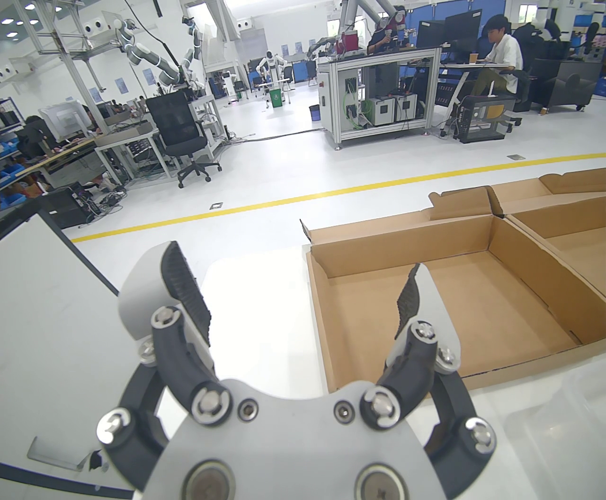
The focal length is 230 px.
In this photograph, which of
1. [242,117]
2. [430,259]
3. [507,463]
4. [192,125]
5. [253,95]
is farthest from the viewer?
[253,95]

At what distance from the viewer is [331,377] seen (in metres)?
0.215

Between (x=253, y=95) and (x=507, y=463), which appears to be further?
(x=253, y=95)

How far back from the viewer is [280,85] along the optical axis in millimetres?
5841

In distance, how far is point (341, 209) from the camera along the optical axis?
6.065ft

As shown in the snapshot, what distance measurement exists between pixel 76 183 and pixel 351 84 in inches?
131.18

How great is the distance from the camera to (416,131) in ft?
9.299

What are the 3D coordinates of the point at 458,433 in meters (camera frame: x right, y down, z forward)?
(0.048, 0.054, 0.062)

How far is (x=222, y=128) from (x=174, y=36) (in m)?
2.184

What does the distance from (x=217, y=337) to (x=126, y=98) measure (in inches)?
267.48

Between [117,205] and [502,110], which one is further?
[117,205]

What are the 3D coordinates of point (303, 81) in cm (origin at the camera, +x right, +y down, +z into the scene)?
(23.1, -457.1, 584.9)

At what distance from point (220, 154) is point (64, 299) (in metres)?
3.599

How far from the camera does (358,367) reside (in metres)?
0.279

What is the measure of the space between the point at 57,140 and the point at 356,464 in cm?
417.6

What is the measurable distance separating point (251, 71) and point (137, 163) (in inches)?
162.97

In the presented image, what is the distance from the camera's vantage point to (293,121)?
172.08 inches

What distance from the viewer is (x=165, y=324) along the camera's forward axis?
7.8 centimetres

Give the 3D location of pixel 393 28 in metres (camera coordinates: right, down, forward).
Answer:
(1.131, -2.583, 2.402)

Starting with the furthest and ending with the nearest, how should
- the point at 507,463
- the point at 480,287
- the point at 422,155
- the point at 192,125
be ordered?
1. the point at 192,125
2. the point at 422,155
3. the point at 480,287
4. the point at 507,463

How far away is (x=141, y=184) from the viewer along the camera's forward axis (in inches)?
123.33

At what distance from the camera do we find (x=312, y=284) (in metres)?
0.307

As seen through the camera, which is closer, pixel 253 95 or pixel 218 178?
pixel 218 178
